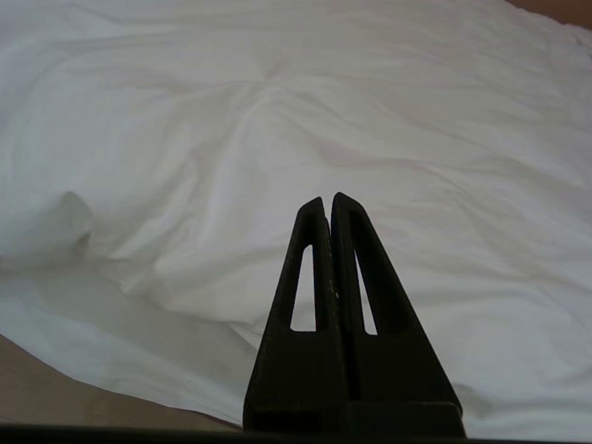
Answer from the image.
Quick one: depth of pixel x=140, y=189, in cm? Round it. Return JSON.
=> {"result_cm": 36}
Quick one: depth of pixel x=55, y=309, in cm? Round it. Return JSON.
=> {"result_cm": 56}
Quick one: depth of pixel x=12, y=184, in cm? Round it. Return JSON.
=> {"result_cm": 34}
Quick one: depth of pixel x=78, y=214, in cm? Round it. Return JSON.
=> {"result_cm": 35}
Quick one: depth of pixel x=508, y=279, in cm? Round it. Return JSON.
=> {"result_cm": 39}
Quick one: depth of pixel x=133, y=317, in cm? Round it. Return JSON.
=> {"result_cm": 51}
